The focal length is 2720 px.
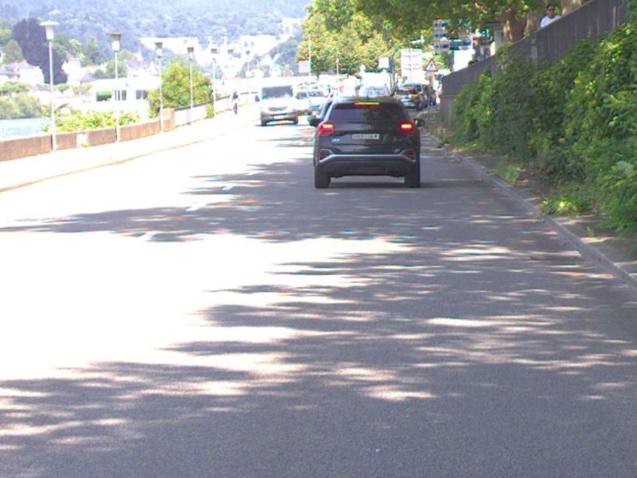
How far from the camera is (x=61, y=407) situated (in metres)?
11.9

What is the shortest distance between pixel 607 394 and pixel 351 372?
1.41m

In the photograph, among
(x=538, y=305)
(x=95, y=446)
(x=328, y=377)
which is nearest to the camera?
(x=95, y=446)

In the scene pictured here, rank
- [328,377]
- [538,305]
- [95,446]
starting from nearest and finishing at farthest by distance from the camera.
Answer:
[95,446] → [328,377] → [538,305]

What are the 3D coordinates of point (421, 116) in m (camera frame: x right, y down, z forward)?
(1.69, -1.99, 44.42)

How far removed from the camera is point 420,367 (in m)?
13.3

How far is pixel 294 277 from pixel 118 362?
6235 millimetres

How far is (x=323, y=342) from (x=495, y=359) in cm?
126

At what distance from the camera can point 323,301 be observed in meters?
17.4

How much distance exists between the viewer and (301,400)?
12.1m

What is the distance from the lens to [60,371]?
524 inches

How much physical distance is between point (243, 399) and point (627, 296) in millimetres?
6154

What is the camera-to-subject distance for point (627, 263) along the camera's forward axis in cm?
2123

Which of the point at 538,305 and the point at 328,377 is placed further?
the point at 538,305

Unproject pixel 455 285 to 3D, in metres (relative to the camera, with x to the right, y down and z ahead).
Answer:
(0.95, 0.32, 18.86)

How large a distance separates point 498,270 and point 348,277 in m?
1.31

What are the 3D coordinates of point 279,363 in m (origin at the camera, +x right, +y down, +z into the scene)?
(-0.19, 0.62, 13.64)

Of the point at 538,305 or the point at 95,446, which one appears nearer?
the point at 95,446

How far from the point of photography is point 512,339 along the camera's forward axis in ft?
48.8

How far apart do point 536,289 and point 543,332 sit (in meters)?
3.10

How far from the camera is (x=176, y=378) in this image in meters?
13.0

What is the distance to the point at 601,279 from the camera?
19.4 m
